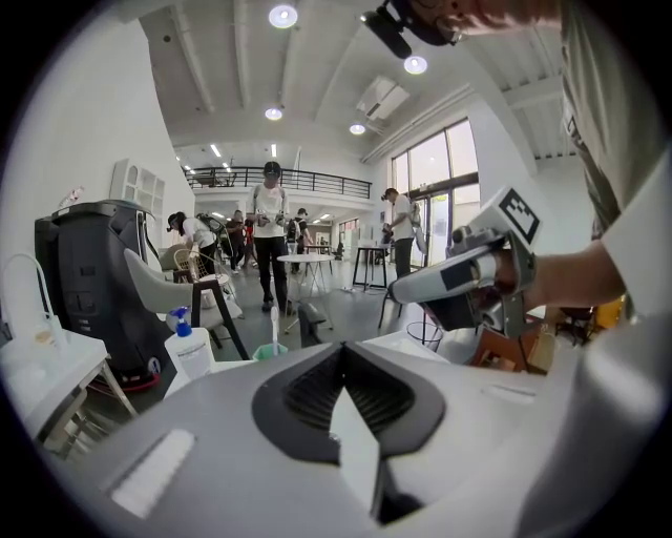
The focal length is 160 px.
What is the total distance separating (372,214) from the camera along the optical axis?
22.437 feet

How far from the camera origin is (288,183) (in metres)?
5.354

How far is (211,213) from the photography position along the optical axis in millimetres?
5528

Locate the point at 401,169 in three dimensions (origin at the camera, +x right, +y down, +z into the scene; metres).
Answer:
(2.393, -3.743, 5.324)

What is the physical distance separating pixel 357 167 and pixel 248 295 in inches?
258.26

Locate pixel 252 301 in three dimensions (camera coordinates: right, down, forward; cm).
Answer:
(-120.2, 47.6, 200.7)

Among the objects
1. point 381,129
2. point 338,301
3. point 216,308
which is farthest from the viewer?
point 381,129

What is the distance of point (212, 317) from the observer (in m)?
0.627

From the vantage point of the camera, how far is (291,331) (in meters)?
1.367

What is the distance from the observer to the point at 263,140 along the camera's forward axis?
180.40 inches

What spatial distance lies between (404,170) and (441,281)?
21.777 ft

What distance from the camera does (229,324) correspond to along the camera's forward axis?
0.643 meters

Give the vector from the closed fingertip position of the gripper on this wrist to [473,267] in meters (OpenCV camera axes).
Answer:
(0.117, -0.053, 0.013)

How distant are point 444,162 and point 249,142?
6.601 metres

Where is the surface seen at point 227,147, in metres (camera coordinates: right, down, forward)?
(-4.341, -4.618, 4.503)

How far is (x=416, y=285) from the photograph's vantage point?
0.463 ft

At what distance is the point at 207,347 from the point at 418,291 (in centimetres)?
39.0

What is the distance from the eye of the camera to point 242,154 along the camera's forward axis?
4.852 meters

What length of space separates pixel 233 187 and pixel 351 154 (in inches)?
189.37

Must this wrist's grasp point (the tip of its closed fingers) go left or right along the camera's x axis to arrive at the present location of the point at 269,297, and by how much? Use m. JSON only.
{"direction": "left", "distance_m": 0.854}

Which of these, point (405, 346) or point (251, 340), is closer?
point (405, 346)

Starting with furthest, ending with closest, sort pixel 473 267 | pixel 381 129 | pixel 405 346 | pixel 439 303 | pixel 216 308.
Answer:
1. pixel 381 129
2. pixel 216 308
3. pixel 405 346
4. pixel 439 303
5. pixel 473 267

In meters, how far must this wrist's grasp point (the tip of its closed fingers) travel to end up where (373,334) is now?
1.443

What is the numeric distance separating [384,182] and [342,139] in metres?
2.522

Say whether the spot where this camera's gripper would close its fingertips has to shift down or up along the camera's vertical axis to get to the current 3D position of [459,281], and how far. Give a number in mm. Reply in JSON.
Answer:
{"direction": "up", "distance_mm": 40}

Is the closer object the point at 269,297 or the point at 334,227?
the point at 269,297

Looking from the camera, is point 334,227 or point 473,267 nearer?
point 473,267
